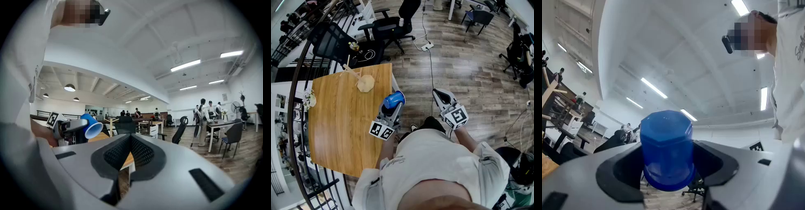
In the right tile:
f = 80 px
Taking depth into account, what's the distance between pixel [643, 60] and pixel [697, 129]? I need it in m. around 5.40 metres
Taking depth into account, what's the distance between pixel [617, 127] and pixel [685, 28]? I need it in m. around 6.58 metres
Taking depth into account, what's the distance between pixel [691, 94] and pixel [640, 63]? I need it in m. around 2.79 metres
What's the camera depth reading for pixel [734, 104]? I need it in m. around 3.83 metres
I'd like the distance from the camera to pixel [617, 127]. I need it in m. around 4.97 metres
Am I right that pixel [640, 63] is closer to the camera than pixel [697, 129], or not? yes
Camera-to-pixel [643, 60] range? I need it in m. around 2.87 metres
